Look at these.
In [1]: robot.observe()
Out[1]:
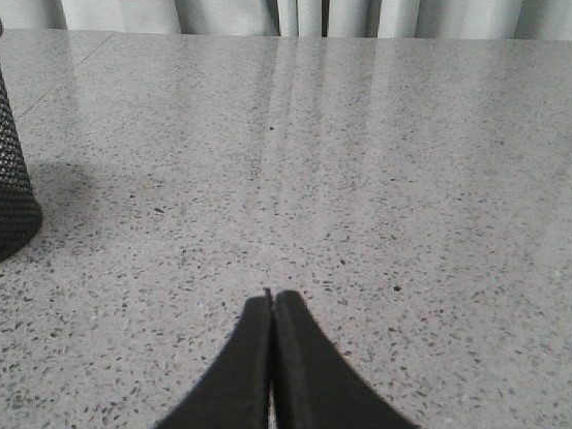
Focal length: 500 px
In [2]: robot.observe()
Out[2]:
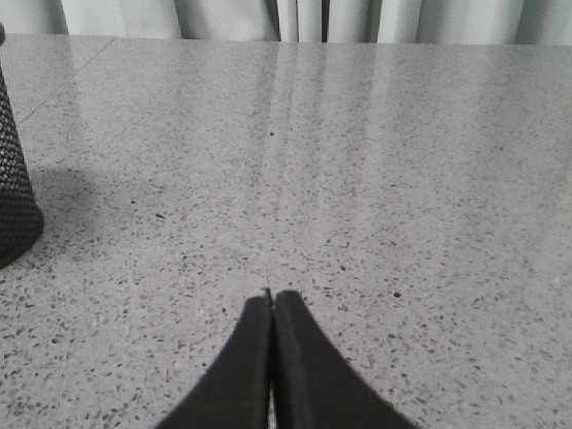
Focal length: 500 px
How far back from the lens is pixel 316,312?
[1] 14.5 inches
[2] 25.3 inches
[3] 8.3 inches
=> 3
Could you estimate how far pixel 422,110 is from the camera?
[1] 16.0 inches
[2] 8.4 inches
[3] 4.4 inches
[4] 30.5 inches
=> 1
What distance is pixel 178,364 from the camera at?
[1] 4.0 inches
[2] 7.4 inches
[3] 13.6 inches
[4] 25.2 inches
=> 2
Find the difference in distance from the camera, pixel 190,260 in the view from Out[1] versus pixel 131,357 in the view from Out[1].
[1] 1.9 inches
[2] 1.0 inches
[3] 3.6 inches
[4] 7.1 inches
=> 1
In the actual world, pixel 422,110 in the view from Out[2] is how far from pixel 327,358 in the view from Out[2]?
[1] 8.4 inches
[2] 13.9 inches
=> 2
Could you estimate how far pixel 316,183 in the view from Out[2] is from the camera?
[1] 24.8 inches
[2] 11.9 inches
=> 2
